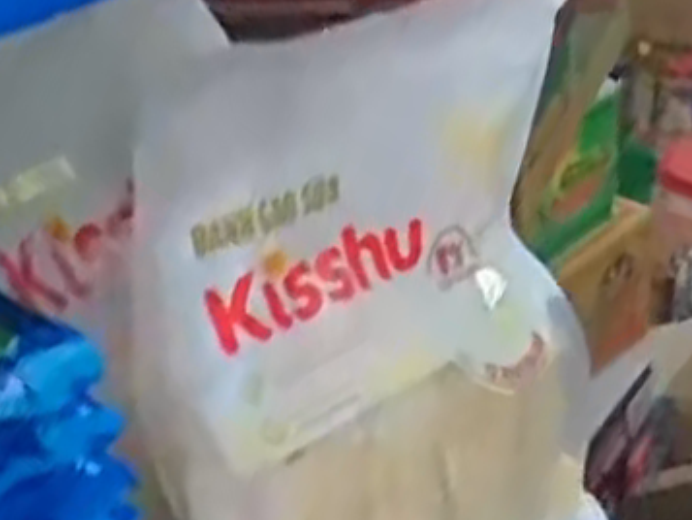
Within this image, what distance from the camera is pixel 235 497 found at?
550 mm

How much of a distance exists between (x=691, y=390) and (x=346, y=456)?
3.523 ft

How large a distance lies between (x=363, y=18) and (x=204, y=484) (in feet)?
0.63

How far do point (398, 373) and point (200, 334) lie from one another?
3.48 inches

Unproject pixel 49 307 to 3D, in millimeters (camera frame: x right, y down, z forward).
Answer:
(-121, 20, 587)

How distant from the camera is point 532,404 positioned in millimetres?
615

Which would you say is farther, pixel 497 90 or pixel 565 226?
pixel 565 226

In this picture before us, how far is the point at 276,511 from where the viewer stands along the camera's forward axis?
0.54m

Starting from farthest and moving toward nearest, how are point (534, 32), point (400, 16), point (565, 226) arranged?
point (565, 226)
point (534, 32)
point (400, 16)

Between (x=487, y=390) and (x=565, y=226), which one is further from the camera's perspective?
(x=565, y=226)

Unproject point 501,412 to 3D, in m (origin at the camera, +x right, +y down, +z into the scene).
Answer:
(0.068, 0.067, 0.605)

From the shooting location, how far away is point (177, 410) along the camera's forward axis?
1.776 ft

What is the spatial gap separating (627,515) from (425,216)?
3.440 ft

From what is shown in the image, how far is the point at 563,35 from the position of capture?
1119mm

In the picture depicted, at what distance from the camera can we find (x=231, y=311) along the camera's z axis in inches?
20.96

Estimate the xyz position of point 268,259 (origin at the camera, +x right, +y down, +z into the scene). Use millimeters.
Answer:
(-30, 0, 545)

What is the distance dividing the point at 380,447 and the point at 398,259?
8.5cm

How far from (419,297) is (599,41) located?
601 millimetres

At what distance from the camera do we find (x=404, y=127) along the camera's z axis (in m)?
0.56

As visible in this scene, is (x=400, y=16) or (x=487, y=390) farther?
(x=487, y=390)

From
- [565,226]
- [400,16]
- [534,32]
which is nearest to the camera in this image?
[400,16]

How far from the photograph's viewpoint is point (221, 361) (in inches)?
20.96

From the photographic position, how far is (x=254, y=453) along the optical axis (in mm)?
532
